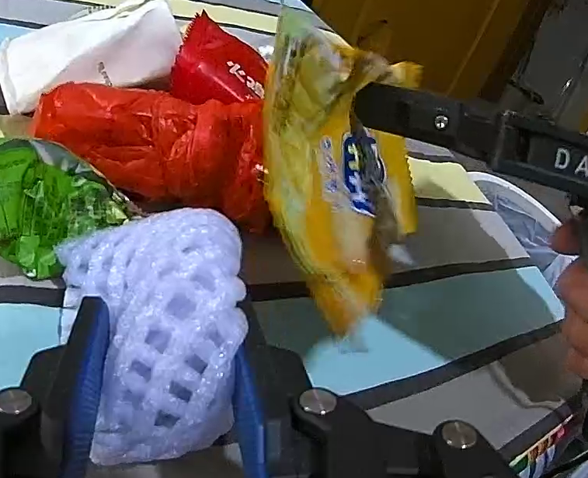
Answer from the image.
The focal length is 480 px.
red plastic bag position in the image ... x=161, y=142
red packet visible ... YES
viewer distance to the yellow snack bag ... 0.18 m
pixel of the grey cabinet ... not in frame
